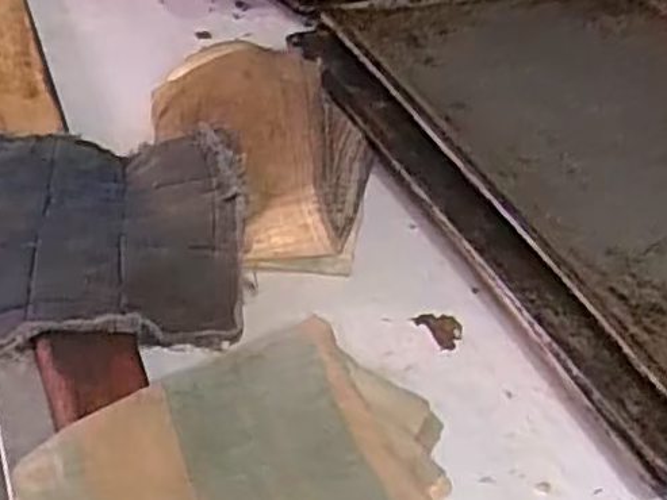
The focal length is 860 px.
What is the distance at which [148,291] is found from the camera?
46.7 centimetres

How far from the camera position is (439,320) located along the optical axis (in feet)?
1.721

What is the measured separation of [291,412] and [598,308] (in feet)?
0.658

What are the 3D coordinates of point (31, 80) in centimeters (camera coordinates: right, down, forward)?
(-22.1, -12.4, 62.0)

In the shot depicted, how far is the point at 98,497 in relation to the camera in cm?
36.8

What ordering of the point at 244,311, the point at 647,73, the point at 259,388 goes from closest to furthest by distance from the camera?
the point at 259,388 → the point at 244,311 → the point at 647,73

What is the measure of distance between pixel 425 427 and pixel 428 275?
0.414 feet

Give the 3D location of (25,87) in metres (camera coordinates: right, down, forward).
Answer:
(-0.224, -0.118, 0.614)

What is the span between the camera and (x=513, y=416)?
1.560 feet

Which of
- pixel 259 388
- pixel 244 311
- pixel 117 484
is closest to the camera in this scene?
pixel 117 484

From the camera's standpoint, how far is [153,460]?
15.26 inches

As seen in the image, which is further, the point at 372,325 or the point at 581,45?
the point at 581,45

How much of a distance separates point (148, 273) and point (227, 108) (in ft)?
0.585

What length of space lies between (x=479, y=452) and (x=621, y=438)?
72mm

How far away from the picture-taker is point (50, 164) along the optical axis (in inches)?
21.19

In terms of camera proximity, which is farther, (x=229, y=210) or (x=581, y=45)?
(x=581, y=45)

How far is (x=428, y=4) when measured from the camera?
764mm

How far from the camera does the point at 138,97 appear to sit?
745mm

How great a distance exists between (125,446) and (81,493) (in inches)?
1.18

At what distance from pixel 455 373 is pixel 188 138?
9.28 inches

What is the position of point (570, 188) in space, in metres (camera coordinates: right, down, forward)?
(0.159, -0.041, 0.587)

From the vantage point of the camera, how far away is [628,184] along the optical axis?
600mm

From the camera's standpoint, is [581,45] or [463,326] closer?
[463,326]
